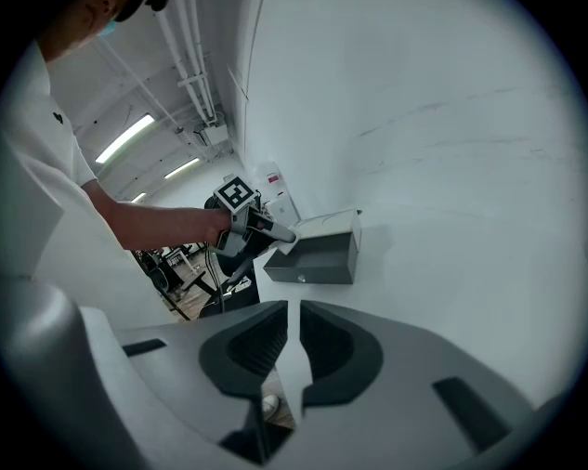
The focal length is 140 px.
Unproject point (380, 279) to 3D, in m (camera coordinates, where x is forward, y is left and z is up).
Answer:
(0.242, -0.167, -0.086)

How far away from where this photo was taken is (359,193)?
0.618m

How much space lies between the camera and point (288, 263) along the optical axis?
1.089 ft

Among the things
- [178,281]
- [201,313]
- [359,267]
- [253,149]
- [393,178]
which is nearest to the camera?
[359,267]

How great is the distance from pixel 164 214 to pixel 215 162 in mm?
4532

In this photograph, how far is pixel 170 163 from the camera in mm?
2705

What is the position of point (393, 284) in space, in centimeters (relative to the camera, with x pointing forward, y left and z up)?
(21.7, -18.0, -9.1)

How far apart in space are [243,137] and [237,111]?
428 millimetres

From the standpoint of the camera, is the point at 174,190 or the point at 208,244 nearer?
the point at 208,244

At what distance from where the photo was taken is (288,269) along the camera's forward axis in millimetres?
322

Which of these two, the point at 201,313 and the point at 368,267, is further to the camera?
the point at 201,313

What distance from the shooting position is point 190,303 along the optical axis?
1.796m

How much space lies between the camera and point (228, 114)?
6.915 feet

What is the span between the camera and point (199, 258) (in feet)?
11.745

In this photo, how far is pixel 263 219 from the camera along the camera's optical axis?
0.900 feet

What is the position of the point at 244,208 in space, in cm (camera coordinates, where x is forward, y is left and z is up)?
(25.0, 9.1, 4.9)

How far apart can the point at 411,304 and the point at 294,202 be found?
1401 millimetres

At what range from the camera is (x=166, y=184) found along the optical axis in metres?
3.230

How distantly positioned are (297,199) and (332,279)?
1.177 m

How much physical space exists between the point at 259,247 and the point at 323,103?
2.187 feet

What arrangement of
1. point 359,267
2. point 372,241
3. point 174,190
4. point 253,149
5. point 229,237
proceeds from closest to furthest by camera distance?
point 229,237 → point 359,267 → point 372,241 → point 253,149 → point 174,190

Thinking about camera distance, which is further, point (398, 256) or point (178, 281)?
point (178, 281)

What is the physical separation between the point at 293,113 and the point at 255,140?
3.700 feet
